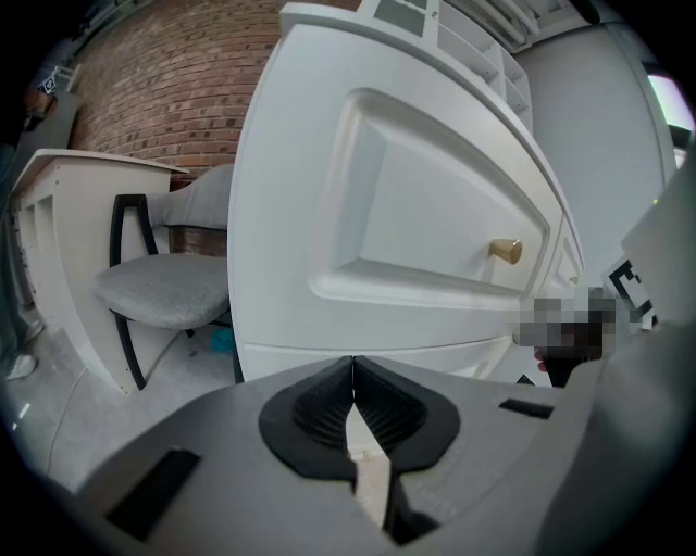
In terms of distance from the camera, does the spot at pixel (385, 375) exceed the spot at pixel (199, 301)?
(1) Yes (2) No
(2)
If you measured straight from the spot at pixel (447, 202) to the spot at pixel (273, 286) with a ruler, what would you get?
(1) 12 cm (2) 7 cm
(1)
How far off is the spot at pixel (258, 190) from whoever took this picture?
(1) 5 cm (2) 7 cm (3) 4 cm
(2)
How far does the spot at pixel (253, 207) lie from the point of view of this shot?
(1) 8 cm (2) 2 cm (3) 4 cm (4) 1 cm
(1)
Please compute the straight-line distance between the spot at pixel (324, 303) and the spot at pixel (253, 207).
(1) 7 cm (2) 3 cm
(1)
